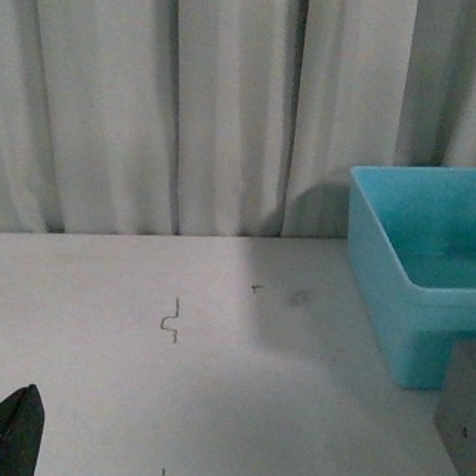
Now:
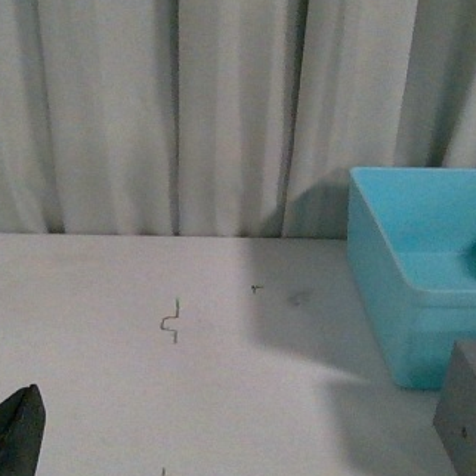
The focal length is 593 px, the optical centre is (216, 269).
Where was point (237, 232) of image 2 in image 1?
[237, 232]
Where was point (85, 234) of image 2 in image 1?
[84, 233]
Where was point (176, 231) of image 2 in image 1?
[176, 230]
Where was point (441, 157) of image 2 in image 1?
[441, 156]
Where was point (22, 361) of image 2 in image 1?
[21, 361]
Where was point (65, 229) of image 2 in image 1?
[65, 229]
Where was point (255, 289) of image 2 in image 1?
[255, 288]
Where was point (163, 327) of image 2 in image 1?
[163, 327]
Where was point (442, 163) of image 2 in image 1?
[443, 162]
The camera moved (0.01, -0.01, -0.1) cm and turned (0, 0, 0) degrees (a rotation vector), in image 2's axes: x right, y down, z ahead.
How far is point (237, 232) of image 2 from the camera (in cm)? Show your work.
Same point in image 1: (237, 232)
Lens distortion: small
Without the rotation = (237, 232) rotated by (0, 0, 0) degrees = (237, 232)
Parallax in x = 237 - 237 = 0 px, too small to triangulate
Depth ~ 69.6 cm
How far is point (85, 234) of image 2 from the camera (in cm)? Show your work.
Same point in image 1: (84, 233)
Lens distortion: small
Without the rotation = (84, 233) rotated by (0, 0, 0) degrees = (84, 233)
Parallax in x = 84 - 85 = -1 px, too small to triangulate
Depth ~ 69.3 cm
